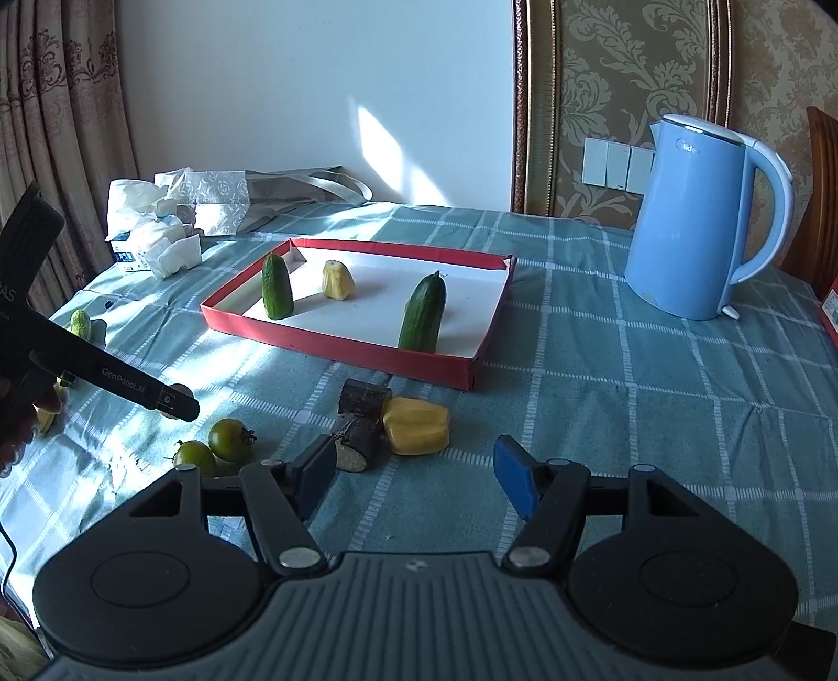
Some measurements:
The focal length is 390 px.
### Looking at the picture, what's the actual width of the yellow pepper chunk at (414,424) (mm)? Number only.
47

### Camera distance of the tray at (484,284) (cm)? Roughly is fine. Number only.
45

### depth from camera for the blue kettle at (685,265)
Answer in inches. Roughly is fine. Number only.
14

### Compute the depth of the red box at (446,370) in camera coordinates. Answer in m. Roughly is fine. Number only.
0.32

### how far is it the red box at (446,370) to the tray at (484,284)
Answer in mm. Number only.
171

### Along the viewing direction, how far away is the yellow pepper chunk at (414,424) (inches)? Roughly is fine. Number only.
11

